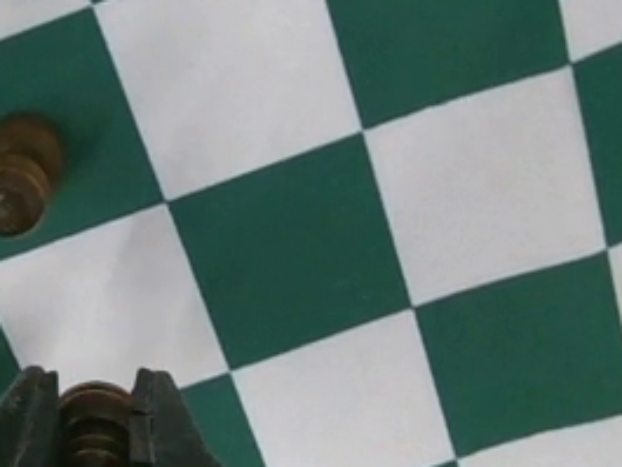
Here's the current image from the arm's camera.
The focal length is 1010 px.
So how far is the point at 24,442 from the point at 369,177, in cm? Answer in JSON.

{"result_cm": 10}

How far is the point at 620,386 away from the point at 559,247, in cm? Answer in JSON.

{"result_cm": 4}

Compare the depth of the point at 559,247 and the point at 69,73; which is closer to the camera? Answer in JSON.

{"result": "point at 69,73"}

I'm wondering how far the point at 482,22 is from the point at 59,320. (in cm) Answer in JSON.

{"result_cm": 9}

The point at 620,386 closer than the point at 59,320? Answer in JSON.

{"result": false}

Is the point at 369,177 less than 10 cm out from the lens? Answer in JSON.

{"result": false}

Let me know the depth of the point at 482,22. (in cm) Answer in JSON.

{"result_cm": 18}

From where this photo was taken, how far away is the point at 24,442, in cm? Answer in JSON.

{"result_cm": 11}

